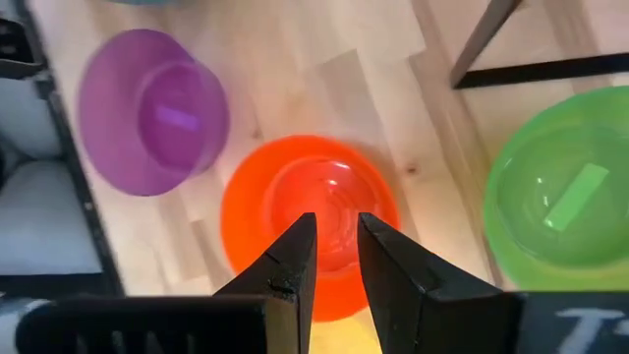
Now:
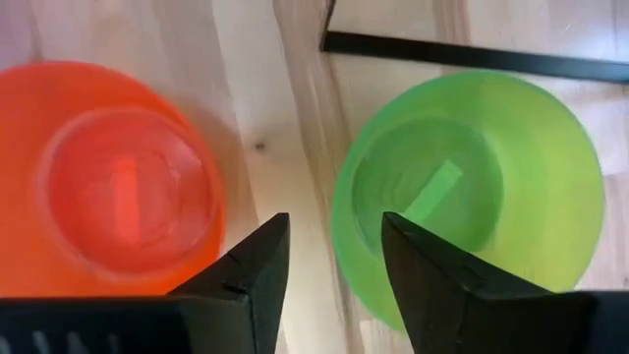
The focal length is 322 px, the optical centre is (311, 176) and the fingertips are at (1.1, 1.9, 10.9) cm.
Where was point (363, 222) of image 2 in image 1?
[511, 225]
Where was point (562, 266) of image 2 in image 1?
out of view
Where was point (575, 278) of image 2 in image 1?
out of view
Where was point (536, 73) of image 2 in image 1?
out of view
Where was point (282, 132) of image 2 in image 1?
[428, 157]
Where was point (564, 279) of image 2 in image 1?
out of view
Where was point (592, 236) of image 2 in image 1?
out of view
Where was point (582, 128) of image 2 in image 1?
out of view
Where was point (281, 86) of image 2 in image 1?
[423, 123]
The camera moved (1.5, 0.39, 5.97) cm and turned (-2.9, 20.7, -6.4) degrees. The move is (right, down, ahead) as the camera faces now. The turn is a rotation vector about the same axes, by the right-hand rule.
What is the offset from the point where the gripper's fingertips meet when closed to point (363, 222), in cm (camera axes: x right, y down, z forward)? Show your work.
Same point in image 1: (511, 225)
Lens distortion: small
With the camera's turn undone = (511, 225) rotated by (2.9, -20.7, 6.4) degrees = (369, 216)
Shift in x = 369 - 363 = 6 px, too small to triangulate
Depth by eye ≈ 17.7 cm
Right of the camera = (x - centre x) · depth / focal length = (363 - 311) · 17.7 / 322 = 2.9 cm
Down from the camera = (y - centre y) · depth / focal length = (222 - 176) · 17.7 / 322 = 2.5 cm
From the fingertips = (right, down, depth) - fingertips = (2.9, 2.5, 17.7) - (1.1, 1.9, 10.9) = (1.8, 0.6, 6.8) cm
Between the fingers? no
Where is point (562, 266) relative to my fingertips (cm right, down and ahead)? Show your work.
Same point in image 1: out of view, so can't triangulate
Depth by eye ≈ 17.7 cm
Right of the camera ≈ 14.0 cm
Down from the camera ≈ 5.0 cm
From the fingertips = (right, down, depth) - fingertips = (14.0, 5.0, 17.7) - (1.1, 1.9, 10.9) = (12.9, 3.1, 6.8) cm
Between the fingers? no
